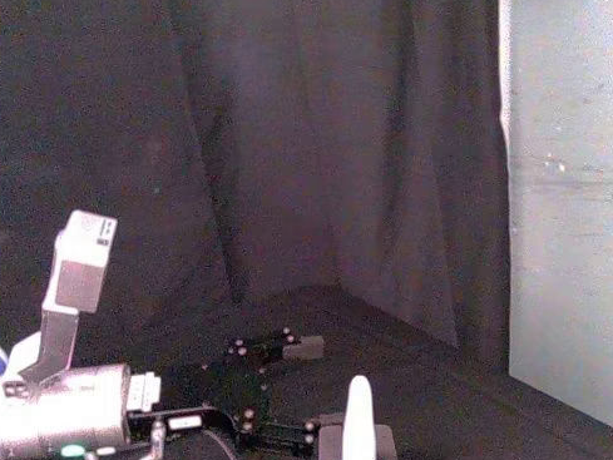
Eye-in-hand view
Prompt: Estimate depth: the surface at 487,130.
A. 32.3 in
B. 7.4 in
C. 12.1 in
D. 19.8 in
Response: A.

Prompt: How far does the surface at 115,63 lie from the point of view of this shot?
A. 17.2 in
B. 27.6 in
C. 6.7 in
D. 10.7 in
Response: B.

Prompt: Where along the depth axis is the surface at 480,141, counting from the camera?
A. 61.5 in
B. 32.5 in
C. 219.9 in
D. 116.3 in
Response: B.

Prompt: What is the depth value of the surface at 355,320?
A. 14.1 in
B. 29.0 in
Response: B.

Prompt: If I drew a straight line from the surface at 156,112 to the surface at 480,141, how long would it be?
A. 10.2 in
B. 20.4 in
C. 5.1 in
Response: B.

